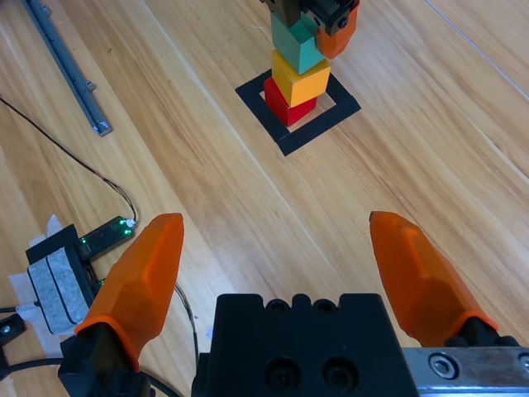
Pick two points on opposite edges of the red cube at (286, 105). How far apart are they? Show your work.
Physical span ≈ 5.0 cm
Edge pixels: (264, 95), (307, 114)
Span in the image = √((307 − 264)² + (114 − 95)²) = 47 px
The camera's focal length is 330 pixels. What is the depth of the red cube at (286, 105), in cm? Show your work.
Distance from the camera = focal length × physical span / span in the image = 330 × 5.0 / 47 = 35.1 cm
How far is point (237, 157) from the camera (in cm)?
35.1
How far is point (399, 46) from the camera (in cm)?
37.5
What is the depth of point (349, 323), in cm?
7.6
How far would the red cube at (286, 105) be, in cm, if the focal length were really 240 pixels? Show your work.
Distance from the camera = focal length × physical span / span in the image = 240 × 5.0 / 47 = 25.5 cm
